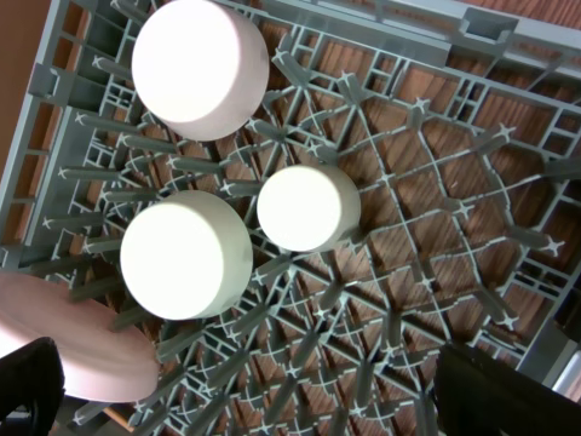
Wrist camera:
If I'm the end effector, what's the offset to the dish rack seen at (459,101) from my fingertips? Give it in inches. Roughly is fine. Right by 7 in, up by 1 in, forward by 10 in.
